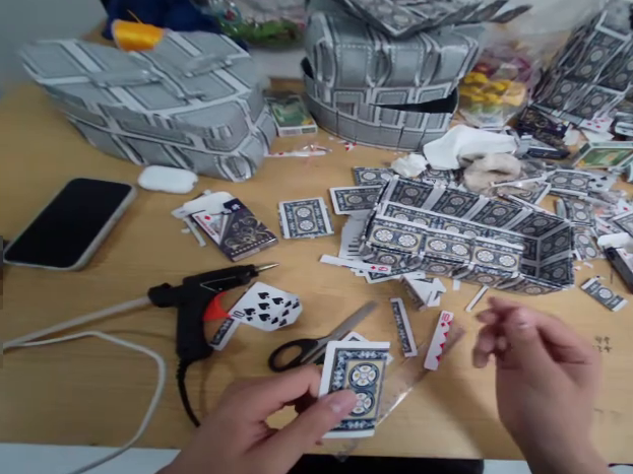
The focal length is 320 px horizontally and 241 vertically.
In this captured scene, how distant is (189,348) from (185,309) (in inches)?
1.94

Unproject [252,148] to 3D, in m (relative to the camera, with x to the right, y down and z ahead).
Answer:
(-0.072, -0.144, 0.443)

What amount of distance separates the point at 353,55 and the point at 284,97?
0.208 m

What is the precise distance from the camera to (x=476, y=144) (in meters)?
0.456

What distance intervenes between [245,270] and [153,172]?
0.223m

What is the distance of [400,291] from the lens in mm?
363

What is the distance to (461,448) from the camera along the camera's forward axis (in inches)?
10.36

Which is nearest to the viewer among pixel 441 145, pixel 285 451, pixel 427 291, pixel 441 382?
pixel 285 451

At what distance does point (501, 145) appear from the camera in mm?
450

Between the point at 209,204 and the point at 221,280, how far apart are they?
0.466ft

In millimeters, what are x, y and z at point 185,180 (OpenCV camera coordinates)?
(-155, -91, 459)

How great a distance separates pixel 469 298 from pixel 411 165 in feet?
0.839

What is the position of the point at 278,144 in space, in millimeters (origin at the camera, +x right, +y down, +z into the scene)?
(-48, -177, 511)

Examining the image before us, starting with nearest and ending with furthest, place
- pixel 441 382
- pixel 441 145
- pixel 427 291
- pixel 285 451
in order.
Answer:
1. pixel 285 451
2. pixel 441 382
3. pixel 427 291
4. pixel 441 145

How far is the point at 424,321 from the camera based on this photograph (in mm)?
340

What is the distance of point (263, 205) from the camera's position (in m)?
0.443

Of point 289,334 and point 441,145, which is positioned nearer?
point 289,334

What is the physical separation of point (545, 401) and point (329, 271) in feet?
0.880

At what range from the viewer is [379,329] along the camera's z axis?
337mm

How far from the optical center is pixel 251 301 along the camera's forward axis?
14.50 inches

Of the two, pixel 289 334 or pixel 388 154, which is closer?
pixel 289 334

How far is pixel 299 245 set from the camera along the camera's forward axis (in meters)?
0.409

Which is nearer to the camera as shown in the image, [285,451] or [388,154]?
[285,451]
